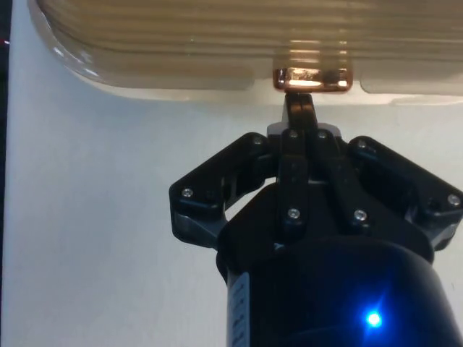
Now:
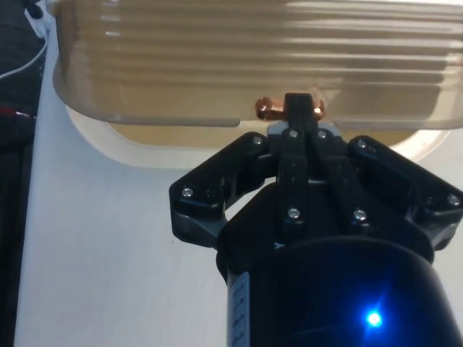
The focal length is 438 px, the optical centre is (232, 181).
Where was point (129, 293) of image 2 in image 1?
[127, 244]
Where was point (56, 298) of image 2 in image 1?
[44, 248]
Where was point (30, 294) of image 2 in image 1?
[15, 244]
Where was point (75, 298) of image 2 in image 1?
[66, 249]
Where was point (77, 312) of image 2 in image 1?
[69, 264]
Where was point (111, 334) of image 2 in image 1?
[108, 287]
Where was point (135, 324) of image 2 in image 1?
[134, 277]
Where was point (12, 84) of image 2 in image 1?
out of view
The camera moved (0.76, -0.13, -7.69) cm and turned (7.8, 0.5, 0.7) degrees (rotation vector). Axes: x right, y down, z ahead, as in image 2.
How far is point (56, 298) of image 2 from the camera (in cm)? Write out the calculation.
Match in image 1: (44, 248)
Lens distortion: small
Without the rotation = (44, 248) rotated by (-7.8, -0.5, -0.7) degrees = (35, 314)
Parallax in x = 35 - 56 = -21 px
Pixels from centre = 35 - 232 = -197 px
Depth = (focal length * move right - pixels from centre * move ahead) / parallax = (438 * 0.76 - (-197) * (-7.69)) / (-21) = (332.88 - 1514.93) / (-21) = -1182.05 / (-21) = 56.3 cm
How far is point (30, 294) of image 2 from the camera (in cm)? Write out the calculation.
Match in image 1: (15, 244)
Lens distortion: small
Without the rotation = (15, 244) rotated by (-7.8, -0.5, -0.7) degrees = (5, 310)
Parallax in x = 5 - 30 = -25 px
Pixels from centre = 5 - 232 = -227 px
Depth = (focal length * move right - pixels from centre * move ahead) / parallax = (438 * 0.76 - (-227) * (-7.69)) / (-25) = (332.88 - 1745.63) / (-25) = -1412.75 / (-25) = 56.5 cm
